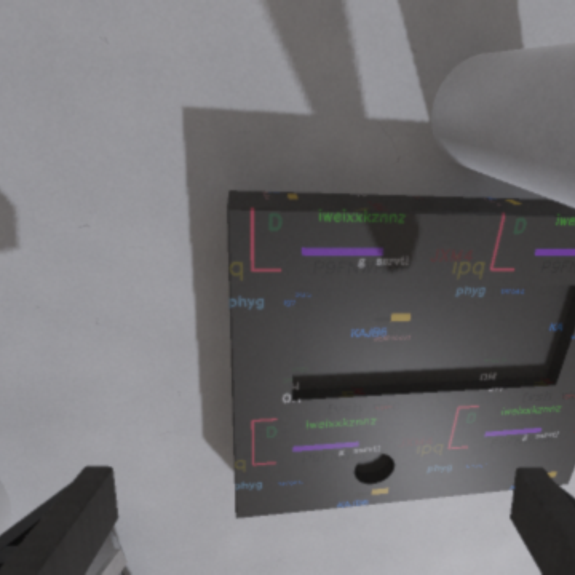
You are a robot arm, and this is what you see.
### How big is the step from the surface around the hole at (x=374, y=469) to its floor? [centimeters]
0.4 cm

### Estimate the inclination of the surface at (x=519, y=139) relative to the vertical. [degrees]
0°

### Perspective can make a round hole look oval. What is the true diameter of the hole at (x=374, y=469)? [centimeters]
1.2 cm

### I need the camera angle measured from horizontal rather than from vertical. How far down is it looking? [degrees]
65°

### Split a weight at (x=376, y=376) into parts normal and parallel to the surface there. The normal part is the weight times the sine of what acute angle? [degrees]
90°

